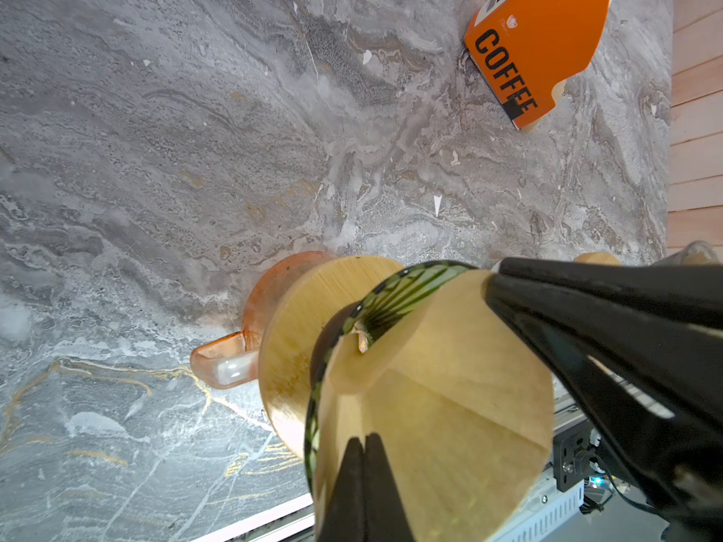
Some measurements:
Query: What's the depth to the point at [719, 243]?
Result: 0.539m
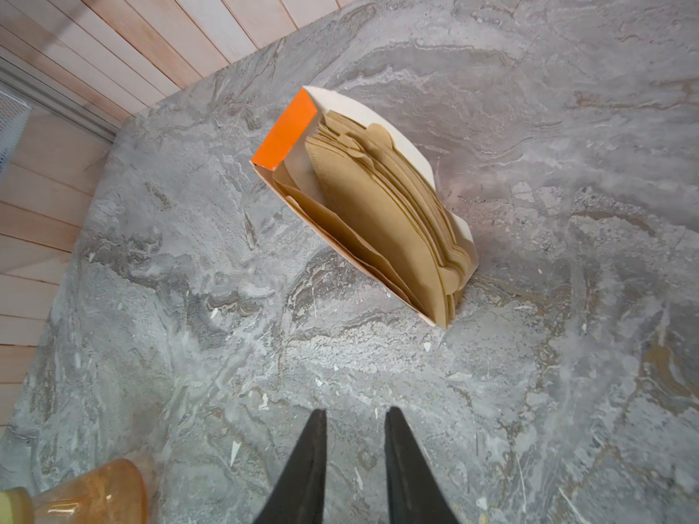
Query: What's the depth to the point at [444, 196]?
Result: 0.232m
